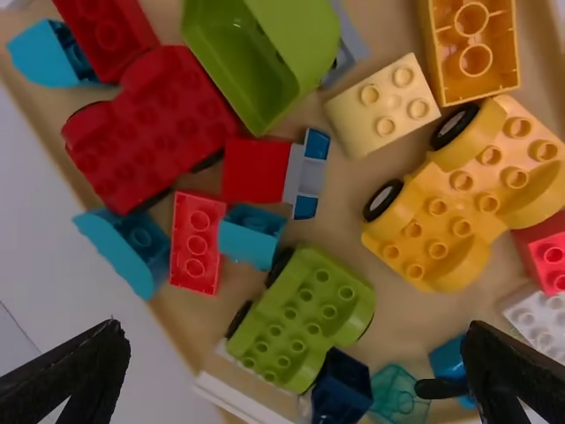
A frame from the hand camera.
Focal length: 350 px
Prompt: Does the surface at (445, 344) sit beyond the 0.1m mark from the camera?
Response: Yes.

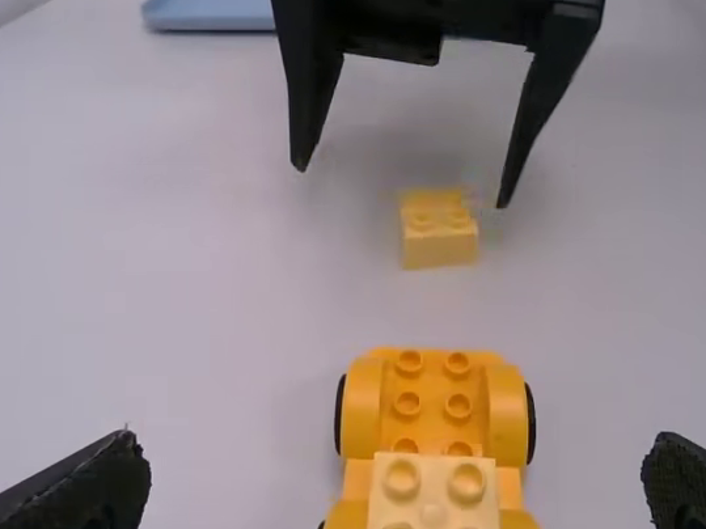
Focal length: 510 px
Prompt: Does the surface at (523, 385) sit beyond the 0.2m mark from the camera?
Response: No.

